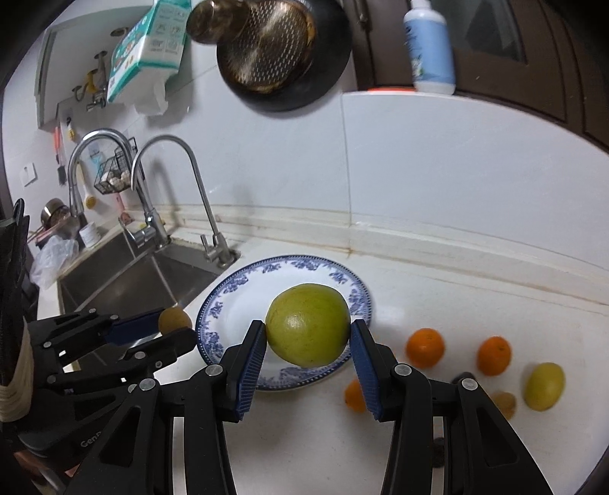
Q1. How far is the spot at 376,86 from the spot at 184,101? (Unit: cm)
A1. ~39.2 centimeters

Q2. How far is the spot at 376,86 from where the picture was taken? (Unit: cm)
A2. ~28.1 centimeters

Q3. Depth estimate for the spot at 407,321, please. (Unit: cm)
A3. ~25.5 centimeters

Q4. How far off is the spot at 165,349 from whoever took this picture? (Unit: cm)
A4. ~12.1 centimeters

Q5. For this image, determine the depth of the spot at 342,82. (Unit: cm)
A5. ~25.1 centimeters

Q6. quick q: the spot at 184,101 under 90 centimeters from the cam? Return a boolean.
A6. true

